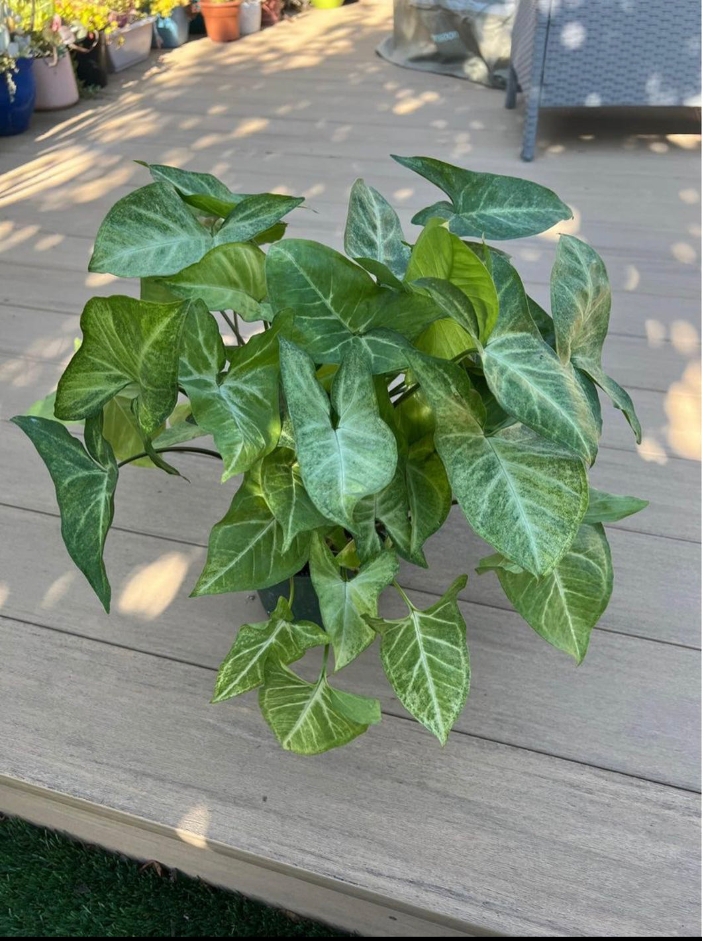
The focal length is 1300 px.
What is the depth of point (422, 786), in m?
1.013
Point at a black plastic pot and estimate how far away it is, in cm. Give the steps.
Position in the image: (299, 600)
Edge pixels: (259, 589), (318, 606)
Apparent size = sqrt((318 - 259)^2 + (606 - 589)^2) = 61 px
Actual size ≈ 5.1 cm
Distance = focal length * actual size / apparent size = 1300 * 5.1 / 61 = 108.7 cm
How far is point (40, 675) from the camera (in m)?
1.106
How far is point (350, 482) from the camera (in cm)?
81.0
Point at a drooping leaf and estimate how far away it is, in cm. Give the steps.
Position in the image: (503, 474)
Edge pixels: (415, 356), (563, 553)
Apparent size = sqrt((563 - 415)^2 + (553 - 356)^2) = 246 px
Actual size ≈ 15.7 cm
Distance = focal length * actual size / apparent size = 1300 * 15.7 / 246 = 83.0 cm
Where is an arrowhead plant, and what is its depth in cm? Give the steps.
Position in the image: (348, 425)
Edge pixels: (93, 270), (610, 576)
Apparent size = sqrt((610 - 93)^2 + (576 - 270)^2) = 601 px
Actual size ≈ 41.3 cm
Distance = focal length * actual size / apparent size = 1300 * 41.3 / 601 = 89.3 cm
